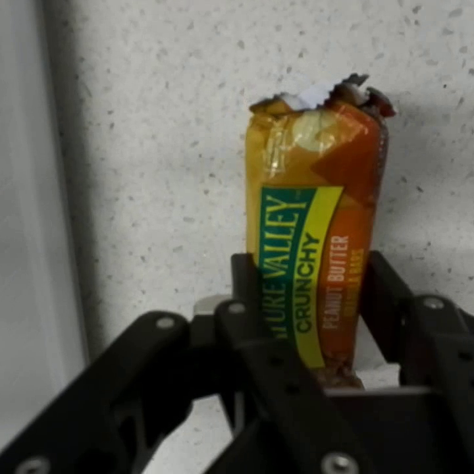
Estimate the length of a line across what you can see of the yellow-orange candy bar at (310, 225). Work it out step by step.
Real span ~ 3.8 cm
Endpoints: (246, 217), (371, 234)
Span in the image = sqrt((371 - 246)**2 + (234 - 217)**2) = 126 px
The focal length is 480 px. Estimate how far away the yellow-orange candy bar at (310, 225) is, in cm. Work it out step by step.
Distance = focal length * real span / span in the image = 480 * 3.8 / 126 = 14.5 cm
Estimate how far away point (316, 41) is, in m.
0.166
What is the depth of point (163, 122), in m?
0.174
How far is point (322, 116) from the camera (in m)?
0.131
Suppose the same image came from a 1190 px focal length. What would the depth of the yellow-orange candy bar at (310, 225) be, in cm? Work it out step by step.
Distance = focal length * real span / span in the image = 1190 * 3.8 / 126 = 35.9 cm
